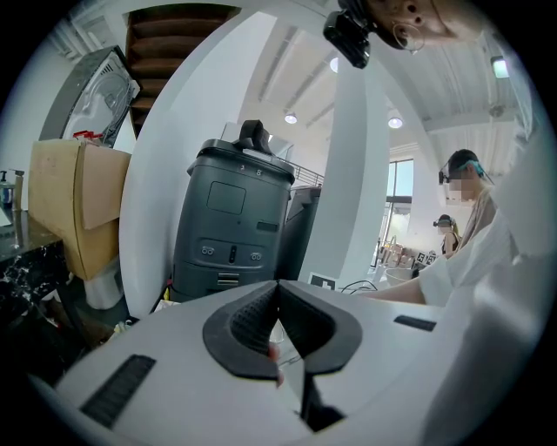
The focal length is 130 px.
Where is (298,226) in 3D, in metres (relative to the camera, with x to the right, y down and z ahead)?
(0.167, 0.048, 0.968)

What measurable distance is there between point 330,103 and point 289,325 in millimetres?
5989

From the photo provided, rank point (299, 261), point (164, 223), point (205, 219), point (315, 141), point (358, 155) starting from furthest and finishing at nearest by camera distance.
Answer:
point (315, 141) > point (299, 261) > point (164, 223) > point (205, 219) > point (358, 155)

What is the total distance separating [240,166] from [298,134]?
5.831m

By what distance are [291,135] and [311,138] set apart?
91.3 cm

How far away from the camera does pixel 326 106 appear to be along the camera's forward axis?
12.806 feet

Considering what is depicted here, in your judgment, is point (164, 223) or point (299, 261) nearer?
point (164, 223)

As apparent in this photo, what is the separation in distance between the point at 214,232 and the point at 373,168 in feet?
2.311

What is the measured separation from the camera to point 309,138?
17.163ft

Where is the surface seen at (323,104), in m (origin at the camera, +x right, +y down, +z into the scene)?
(1.787, -4.389, 3.895)

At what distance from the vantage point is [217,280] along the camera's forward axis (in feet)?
1.831

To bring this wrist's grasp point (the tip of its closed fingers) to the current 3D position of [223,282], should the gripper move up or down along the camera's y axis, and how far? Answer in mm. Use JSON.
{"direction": "down", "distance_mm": 251}

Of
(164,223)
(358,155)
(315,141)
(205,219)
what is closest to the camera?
(358,155)

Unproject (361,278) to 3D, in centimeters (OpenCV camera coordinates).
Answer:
(36.2, 25.0, 47.3)

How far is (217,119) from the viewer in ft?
3.446

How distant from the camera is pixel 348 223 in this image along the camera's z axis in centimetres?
43.4

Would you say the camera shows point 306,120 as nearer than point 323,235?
No

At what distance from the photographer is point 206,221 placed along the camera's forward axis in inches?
20.61

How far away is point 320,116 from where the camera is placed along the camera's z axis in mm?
4345

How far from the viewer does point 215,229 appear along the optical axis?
1.768 ft

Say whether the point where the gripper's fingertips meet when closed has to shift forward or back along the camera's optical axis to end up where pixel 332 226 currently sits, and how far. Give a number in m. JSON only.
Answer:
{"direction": "forward", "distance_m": 0.392}

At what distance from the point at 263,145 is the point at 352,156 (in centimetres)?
43.7

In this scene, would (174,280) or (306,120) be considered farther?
(306,120)

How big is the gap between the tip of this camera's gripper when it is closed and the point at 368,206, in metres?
0.471

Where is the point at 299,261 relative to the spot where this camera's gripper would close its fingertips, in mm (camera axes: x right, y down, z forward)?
(166, 261, 832)

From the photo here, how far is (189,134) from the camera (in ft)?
1.985

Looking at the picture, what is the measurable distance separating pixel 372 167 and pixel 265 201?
484mm
